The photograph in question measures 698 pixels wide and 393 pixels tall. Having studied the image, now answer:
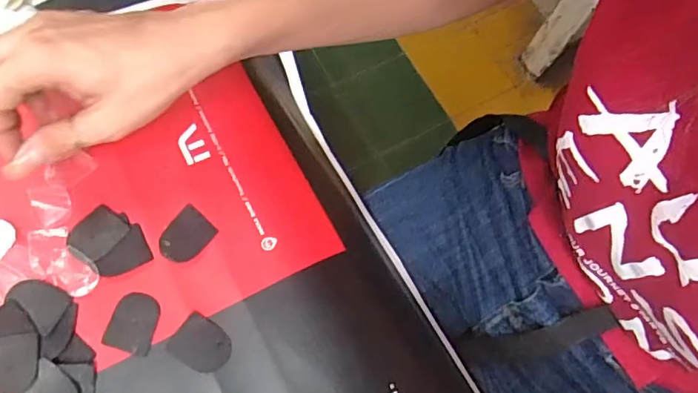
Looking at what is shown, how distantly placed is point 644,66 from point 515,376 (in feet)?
0.979

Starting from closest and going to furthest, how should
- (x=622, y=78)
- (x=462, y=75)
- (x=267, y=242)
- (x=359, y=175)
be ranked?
1. (x=622, y=78)
2. (x=267, y=242)
3. (x=359, y=175)
4. (x=462, y=75)

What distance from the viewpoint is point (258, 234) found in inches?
14.12

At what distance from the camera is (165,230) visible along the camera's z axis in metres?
0.351

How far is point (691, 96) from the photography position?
10.13 inches

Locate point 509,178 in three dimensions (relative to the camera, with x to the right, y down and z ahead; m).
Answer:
(0.142, -0.016, 0.486)

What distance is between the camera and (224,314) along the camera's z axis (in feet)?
1.115

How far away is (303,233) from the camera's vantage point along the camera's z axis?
0.366 meters

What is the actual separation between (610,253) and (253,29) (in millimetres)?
262

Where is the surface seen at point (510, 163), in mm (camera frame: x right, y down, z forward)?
(144, -29, 489)

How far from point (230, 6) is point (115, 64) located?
0.245 feet

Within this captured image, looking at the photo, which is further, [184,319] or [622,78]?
[184,319]

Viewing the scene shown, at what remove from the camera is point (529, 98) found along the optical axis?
1323 millimetres

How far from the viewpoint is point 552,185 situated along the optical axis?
1.498ft

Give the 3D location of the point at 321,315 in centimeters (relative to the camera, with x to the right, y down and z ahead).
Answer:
(-1.7, 7.6, 35.0)

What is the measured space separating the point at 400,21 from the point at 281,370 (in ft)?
0.821

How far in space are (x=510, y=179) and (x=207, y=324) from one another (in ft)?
0.946

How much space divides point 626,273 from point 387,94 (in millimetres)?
836

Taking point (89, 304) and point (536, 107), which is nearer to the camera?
point (89, 304)

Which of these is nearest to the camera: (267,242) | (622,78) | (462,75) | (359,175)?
(622,78)

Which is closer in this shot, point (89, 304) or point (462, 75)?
point (89, 304)

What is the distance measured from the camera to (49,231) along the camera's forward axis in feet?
1.115

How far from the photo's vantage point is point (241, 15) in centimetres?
31.9
